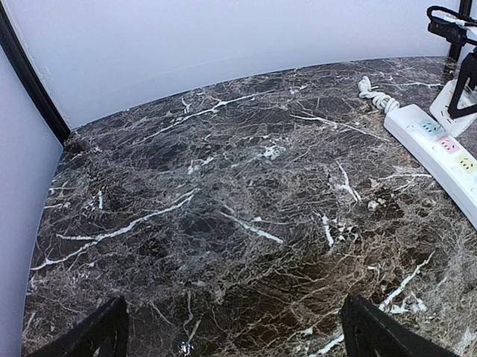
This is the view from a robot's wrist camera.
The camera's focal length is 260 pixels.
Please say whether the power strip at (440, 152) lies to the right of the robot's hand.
yes
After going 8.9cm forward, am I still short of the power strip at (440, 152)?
yes
